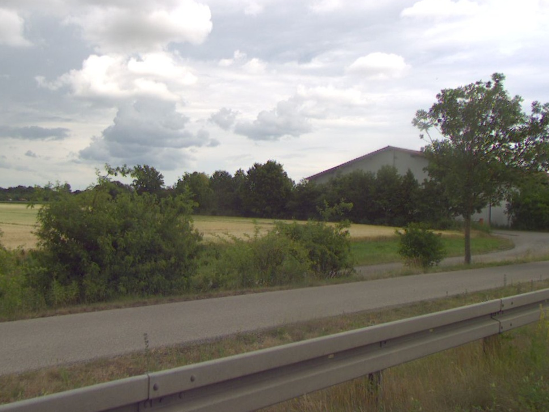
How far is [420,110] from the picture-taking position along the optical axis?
2237cm

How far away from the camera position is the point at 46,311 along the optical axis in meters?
8.34

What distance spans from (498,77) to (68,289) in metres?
17.4

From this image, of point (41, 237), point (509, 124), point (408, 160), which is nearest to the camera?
point (41, 237)

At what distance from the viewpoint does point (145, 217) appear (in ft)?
38.0

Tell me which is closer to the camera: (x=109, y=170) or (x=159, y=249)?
(x=109, y=170)

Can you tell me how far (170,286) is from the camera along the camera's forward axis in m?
11.1

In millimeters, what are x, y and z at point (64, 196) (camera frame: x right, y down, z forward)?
(-4067, -173, 10475)

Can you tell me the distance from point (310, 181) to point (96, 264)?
204 ft

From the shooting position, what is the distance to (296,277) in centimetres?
1464

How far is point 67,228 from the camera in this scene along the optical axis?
10022 millimetres

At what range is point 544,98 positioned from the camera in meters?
21.8

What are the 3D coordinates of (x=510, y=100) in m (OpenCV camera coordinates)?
(7.72, -3.37, 20.35)

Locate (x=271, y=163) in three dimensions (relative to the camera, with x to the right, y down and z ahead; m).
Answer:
(-0.54, -5.38, 75.76)

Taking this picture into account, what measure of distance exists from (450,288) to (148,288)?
21.6ft

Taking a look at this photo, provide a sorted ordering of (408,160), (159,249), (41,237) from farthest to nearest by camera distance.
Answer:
1. (408,160)
2. (159,249)
3. (41,237)

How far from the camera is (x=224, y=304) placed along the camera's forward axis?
31.2 feet

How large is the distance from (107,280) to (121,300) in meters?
0.88

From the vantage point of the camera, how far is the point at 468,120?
21.7m

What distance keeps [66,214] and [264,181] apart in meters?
65.4

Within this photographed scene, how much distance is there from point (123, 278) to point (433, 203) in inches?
2131

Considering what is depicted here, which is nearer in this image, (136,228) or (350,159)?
(136,228)

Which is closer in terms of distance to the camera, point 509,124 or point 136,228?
point 136,228
